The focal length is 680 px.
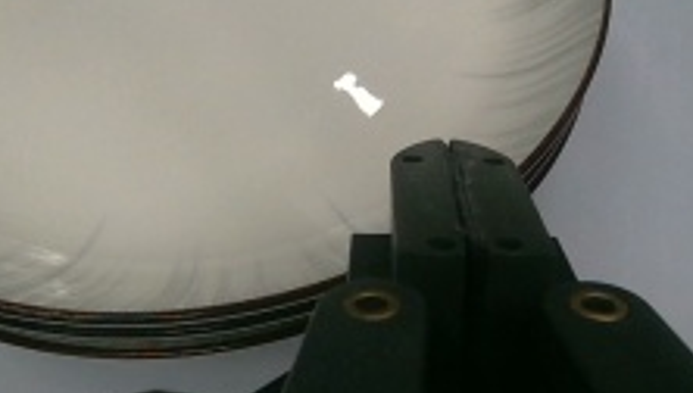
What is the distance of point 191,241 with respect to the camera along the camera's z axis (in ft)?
0.497

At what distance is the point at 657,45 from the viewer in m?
0.192

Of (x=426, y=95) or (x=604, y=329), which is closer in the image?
(x=604, y=329)

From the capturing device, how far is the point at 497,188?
0.305 feet

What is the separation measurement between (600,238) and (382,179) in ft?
0.179

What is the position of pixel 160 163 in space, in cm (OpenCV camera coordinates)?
(-4.3, -0.8, 16.1)

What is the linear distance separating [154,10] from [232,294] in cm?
8.6

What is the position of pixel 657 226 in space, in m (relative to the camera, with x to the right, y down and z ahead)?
(0.077, 0.007, 0.162)

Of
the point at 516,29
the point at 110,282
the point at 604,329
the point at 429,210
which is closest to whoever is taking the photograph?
the point at 604,329

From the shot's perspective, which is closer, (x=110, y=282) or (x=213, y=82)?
(x=110, y=282)

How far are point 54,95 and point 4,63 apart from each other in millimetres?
15

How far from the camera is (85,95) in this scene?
0.170 meters

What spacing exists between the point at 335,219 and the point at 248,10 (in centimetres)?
6.8

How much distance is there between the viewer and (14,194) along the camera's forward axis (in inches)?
6.14

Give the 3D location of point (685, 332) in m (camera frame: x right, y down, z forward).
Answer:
(0.077, 0.031, 0.148)

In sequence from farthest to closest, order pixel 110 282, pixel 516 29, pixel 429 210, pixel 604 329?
pixel 516 29
pixel 110 282
pixel 429 210
pixel 604 329

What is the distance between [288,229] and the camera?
153 mm

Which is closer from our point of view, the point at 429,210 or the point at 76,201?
the point at 429,210

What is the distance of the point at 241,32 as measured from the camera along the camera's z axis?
0.595 feet

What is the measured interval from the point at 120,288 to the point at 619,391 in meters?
0.111

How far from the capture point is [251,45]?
180 mm

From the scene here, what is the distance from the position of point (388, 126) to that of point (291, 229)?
3.7 centimetres

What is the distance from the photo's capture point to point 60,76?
6.78 inches
